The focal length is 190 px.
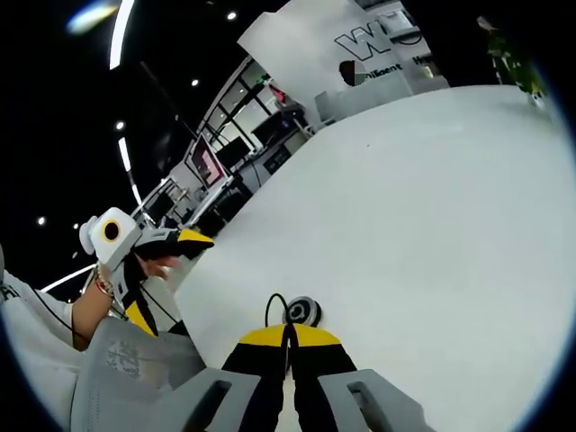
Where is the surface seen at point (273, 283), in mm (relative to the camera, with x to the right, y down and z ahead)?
(-25, 78, 277)

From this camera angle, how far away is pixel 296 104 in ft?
6.88

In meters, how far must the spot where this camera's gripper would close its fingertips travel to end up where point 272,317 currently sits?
0.12

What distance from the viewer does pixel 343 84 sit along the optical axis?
64.99 inches

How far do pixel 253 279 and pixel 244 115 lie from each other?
4170mm

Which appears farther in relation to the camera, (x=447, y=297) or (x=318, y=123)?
(x=318, y=123)

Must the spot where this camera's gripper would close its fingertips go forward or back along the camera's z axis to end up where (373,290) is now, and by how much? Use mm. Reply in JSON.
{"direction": "forward", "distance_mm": 46}

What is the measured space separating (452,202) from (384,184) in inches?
4.99

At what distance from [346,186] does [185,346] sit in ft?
1.47

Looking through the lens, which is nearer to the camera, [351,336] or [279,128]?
[351,336]

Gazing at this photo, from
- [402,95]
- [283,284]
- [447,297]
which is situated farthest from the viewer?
[402,95]

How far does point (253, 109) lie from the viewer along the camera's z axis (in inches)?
128.54

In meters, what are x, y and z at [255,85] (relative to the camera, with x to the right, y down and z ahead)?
(-0.673, -2.839, 2.833)

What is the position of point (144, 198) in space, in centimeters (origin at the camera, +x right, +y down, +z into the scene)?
(-410.8, -94.1, 416.8)

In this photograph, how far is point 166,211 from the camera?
314.5 cm

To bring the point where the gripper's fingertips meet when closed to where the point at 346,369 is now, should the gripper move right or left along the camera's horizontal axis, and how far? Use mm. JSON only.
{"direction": "right", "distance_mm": 18}

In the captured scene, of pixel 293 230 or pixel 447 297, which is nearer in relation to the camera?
pixel 447 297

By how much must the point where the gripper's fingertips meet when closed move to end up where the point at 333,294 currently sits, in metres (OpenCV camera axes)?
(0.044, 0.008, 0.074)

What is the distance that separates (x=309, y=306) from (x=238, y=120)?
14.501 ft

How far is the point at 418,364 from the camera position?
93 millimetres

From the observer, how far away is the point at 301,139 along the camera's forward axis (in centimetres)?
235.9

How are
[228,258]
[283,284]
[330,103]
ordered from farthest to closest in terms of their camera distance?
1. [330,103]
2. [228,258]
3. [283,284]

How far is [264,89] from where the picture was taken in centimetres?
285.2

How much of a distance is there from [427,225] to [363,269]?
0.09 m

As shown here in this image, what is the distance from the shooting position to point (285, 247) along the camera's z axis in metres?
0.33

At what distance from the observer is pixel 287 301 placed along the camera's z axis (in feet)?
0.77

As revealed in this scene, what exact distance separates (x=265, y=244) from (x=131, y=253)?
25.3 cm
